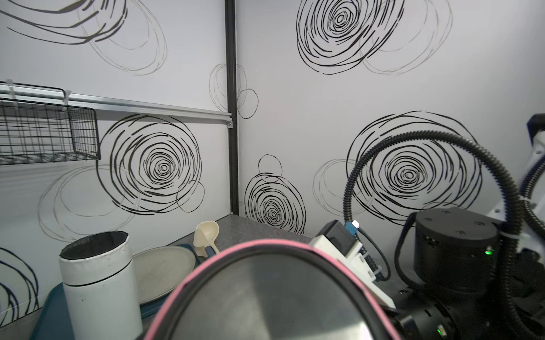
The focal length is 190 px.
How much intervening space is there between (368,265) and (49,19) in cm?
72.7

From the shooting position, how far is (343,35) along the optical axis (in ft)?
1.934

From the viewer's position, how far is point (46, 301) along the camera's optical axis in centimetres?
40.3

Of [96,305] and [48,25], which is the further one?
[48,25]

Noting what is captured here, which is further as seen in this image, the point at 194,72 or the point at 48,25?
the point at 194,72

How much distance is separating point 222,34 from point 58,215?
767 mm

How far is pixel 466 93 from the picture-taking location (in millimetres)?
467

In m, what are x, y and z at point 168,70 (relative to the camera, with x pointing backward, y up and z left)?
(-0.616, 0.308, 0.333)

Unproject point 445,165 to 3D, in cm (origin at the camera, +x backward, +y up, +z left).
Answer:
(-50.9, 1.7, -46.8)

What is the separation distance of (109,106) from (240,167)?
0.513 metres

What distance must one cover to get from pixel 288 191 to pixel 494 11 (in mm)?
689

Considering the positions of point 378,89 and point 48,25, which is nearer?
point 48,25

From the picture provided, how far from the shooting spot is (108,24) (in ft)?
1.577

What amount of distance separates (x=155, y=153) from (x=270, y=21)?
0.608m

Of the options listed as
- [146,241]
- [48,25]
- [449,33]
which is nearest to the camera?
[48,25]

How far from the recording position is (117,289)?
0.227m

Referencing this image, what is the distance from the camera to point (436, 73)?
490 mm

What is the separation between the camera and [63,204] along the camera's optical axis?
456mm

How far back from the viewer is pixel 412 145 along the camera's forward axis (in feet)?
1.770

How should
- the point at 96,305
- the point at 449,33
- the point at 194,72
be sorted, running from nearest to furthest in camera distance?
the point at 96,305 → the point at 449,33 → the point at 194,72

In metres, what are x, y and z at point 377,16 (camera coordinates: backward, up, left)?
(-0.538, 0.413, -0.301)

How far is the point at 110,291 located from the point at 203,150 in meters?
0.592

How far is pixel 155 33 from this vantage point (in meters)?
0.572
